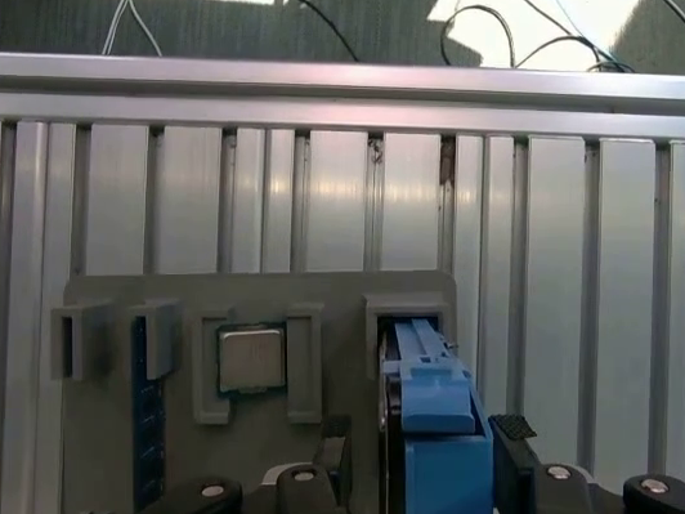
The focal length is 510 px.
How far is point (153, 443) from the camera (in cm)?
25.6
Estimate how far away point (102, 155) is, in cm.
27.7
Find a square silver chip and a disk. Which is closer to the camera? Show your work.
Square silver chip: pixel (251, 358), depth ≈ 25.8 cm
Disk: pixel (433, 432), depth ≈ 12.4 cm
Depths: 12.4 < 25.8
Answer: disk
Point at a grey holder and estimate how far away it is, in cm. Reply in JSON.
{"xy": [110, 296], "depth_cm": 26.6}
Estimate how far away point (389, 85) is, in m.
0.279
